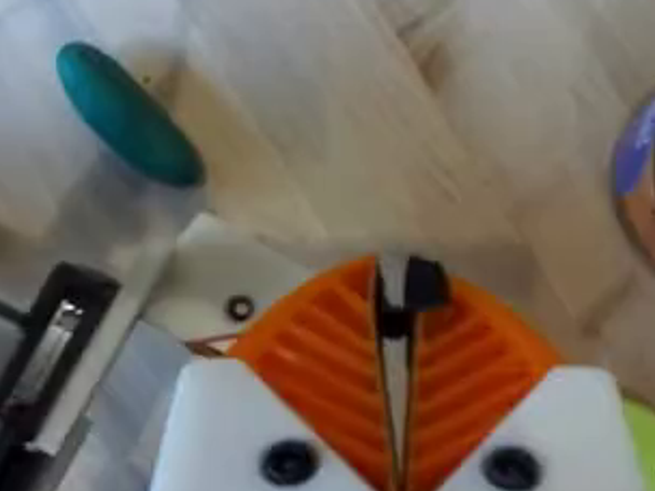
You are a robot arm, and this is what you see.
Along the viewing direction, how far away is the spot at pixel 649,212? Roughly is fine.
39 centimetres.
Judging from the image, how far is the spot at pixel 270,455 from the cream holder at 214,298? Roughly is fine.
12 centimetres.
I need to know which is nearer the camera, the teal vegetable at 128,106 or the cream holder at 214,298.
The cream holder.
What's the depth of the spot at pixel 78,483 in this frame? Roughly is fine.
42 centimetres.
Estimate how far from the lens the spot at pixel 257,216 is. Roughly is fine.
43 centimetres.
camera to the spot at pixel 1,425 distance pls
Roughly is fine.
23 centimetres.
